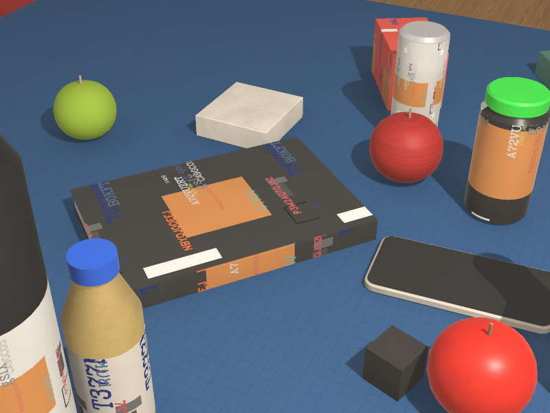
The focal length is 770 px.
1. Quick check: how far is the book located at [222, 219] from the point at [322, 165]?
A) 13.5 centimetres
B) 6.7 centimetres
A
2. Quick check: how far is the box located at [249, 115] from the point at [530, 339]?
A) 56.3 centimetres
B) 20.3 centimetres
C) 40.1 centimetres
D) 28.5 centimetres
C
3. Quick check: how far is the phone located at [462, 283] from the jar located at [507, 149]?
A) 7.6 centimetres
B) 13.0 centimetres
B
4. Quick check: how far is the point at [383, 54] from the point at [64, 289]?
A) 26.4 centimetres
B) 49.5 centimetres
B
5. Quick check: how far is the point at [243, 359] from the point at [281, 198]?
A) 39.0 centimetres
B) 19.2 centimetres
B
